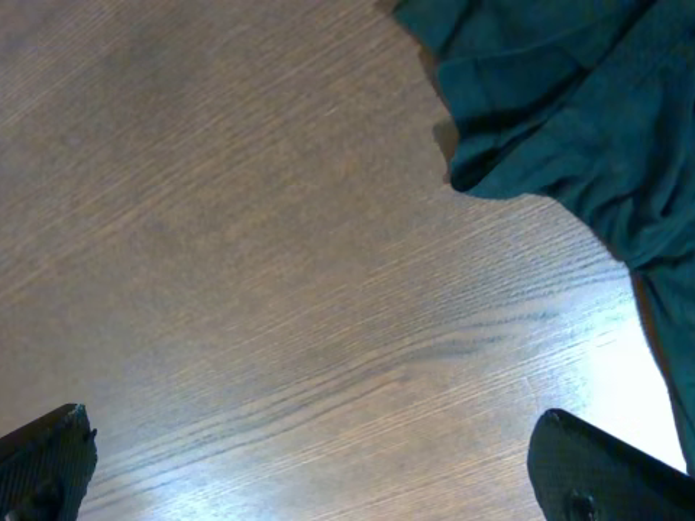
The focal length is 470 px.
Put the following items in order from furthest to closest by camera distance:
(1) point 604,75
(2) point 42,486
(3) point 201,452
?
(3) point 201,452, (1) point 604,75, (2) point 42,486

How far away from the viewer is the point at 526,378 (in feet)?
0.972

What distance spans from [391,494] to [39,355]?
0.898 feet

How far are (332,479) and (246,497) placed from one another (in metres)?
0.066

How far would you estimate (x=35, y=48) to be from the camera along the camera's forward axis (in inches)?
11.34

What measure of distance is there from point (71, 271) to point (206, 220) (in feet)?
0.359

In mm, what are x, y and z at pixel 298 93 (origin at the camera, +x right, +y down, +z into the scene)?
(-29, -100, 277)

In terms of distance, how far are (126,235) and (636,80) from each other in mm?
310

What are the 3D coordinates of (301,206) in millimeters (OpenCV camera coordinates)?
(-29, -34, 290)

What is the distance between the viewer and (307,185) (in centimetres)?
28.7

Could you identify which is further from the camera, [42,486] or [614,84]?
[614,84]

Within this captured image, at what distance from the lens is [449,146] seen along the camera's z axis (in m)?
0.275

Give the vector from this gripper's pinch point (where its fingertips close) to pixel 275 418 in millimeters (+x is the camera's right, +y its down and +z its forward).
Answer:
(-42, 74, 225)

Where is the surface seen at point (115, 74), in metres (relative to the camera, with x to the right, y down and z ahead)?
(-0.148, -0.119, 0.286)

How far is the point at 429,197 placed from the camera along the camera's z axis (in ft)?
0.922

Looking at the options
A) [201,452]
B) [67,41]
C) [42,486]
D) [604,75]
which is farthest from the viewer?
[201,452]

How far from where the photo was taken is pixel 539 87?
25.7 centimetres

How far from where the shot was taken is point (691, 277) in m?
0.268

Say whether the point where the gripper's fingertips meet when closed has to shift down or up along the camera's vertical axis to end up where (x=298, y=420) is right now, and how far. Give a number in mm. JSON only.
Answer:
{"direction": "down", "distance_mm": 74}

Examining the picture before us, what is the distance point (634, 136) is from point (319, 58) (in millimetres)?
174

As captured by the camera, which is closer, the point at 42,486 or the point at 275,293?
the point at 42,486

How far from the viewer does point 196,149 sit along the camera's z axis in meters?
0.290

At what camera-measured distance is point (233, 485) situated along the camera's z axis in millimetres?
334

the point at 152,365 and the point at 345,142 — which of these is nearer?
the point at 345,142

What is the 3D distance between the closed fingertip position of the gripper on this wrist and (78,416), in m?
0.045

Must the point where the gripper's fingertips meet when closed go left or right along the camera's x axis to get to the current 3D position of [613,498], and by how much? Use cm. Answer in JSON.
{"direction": "right", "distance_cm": 4.8}
